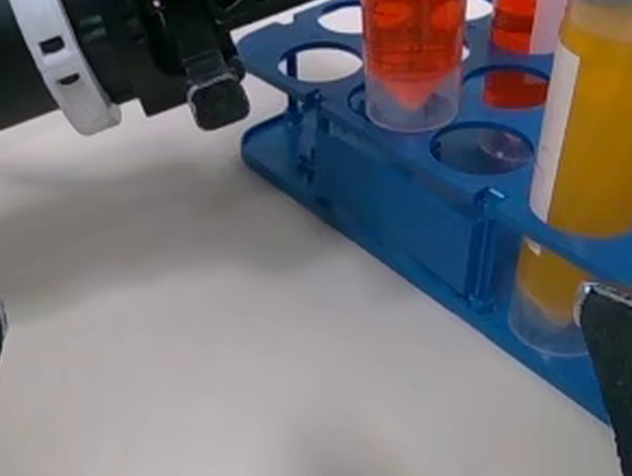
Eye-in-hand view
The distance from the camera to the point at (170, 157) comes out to 31.8 cm.
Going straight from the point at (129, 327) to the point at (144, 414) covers 3.4 cm.
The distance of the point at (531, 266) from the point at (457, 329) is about 3.1 cm.
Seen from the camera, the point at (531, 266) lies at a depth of 23.2 cm.
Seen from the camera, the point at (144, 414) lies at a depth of 22.0 cm.
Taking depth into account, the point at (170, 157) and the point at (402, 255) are 10.2 cm apart.
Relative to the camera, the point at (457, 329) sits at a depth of 25.1 cm.
